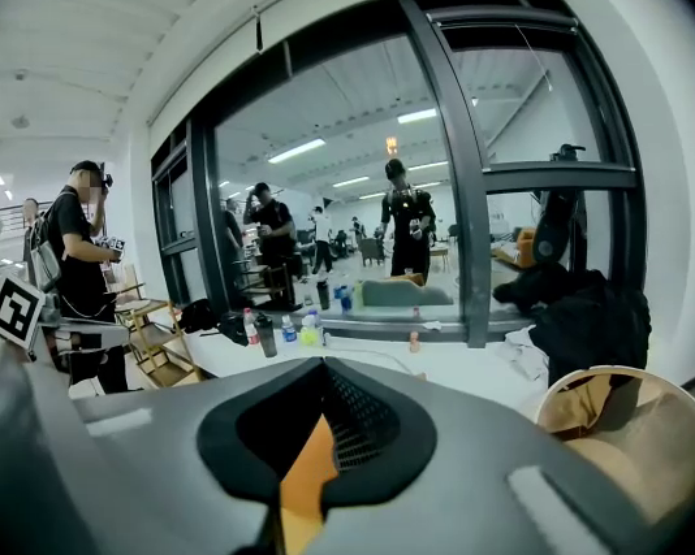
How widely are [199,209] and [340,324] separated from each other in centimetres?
128.5

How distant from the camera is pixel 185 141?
3.436 feet

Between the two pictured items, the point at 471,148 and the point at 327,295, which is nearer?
the point at 471,148

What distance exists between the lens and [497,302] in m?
0.931

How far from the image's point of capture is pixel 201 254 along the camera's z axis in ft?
3.957

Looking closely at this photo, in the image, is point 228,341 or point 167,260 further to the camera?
point 167,260

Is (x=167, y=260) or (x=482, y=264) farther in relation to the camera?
(x=167, y=260)

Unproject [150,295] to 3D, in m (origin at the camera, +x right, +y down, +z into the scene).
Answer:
(-1.948, 0.197, 1.416)

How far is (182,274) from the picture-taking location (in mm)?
1726

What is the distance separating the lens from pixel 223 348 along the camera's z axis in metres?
0.957

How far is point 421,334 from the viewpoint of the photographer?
84.3 centimetres

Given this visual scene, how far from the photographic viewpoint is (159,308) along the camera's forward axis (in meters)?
0.849

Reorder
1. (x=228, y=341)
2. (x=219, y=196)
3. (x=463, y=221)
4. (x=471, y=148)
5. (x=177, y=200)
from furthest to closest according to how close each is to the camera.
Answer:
(x=177, y=200) > (x=219, y=196) > (x=228, y=341) > (x=463, y=221) > (x=471, y=148)

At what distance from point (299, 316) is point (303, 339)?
479mm

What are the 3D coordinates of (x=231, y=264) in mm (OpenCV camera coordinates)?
(-927, -102, 1412)

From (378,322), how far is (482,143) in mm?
878

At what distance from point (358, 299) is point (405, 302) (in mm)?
312

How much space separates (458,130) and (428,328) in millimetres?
800

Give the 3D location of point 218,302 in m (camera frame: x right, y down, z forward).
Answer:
(-0.983, 0.195, 1.315)

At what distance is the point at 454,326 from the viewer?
2.679ft

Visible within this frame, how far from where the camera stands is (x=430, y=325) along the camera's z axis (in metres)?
0.860

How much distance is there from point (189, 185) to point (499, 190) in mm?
1836

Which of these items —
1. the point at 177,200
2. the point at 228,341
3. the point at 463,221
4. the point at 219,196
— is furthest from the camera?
the point at 177,200
